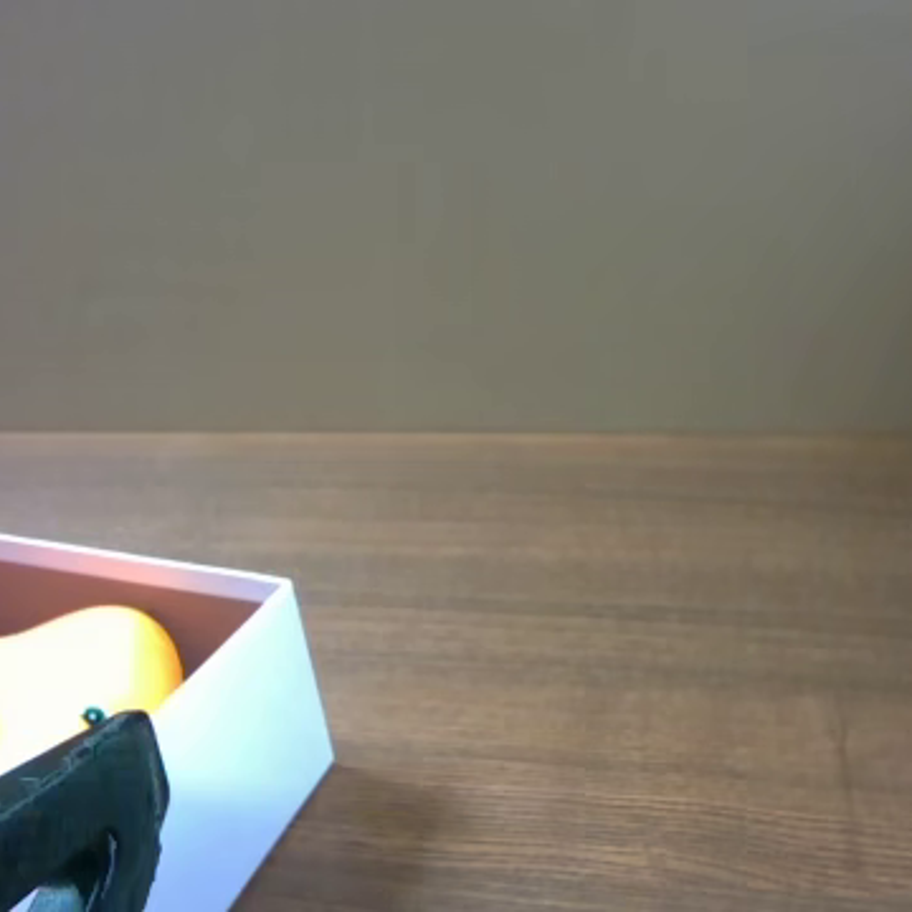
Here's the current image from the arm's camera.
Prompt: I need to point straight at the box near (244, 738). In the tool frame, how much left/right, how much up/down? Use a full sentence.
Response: The gripper should go 11.6 cm to the left and 13.5 cm down.

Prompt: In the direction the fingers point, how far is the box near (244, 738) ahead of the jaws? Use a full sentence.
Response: The axial distance from the jaws to the box near (244, 738) is 14.3 cm.

